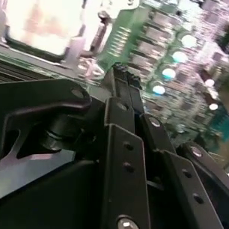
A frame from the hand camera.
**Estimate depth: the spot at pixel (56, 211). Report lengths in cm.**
Maybe 6.9 cm.

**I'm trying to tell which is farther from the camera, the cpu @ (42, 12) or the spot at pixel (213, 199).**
The cpu @ (42, 12), by depth.

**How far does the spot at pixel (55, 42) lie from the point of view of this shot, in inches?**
The depth is 7.5 in.

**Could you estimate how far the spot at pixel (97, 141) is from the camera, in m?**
The depth is 0.098 m.

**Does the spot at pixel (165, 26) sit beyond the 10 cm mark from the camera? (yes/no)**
Yes.

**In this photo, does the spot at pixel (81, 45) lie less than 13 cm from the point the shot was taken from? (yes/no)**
No.

